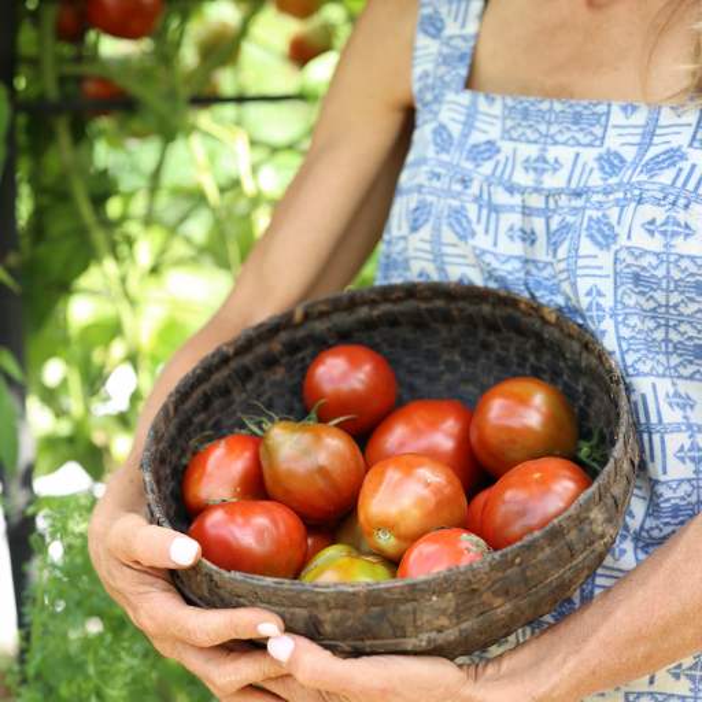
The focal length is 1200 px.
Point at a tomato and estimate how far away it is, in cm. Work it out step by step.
Position in the image: (252, 538)
Endpoints: (191, 525), (306, 549)
Apparent span = √((306 - 191)² + (549 - 525)²) = 117 px
Real span ≈ 6.3 cm
Distance = focal length × real span / apparent span = 1200 × 6.3 / 117 = 64.6 cm
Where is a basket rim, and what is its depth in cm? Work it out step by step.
Position in the image: (350, 303)
Endpoints: (144, 451), (621, 373)
Apparent span = √((621 - 144)² + (451 - 373)²) = 483 px
Real span ≈ 30.6 cm
Distance = focal length × real span / apparent span = 1200 × 30.6 / 483 = 76.0 cm
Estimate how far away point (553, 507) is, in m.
0.619
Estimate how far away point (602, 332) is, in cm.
69.5
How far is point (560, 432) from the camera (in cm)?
69.5
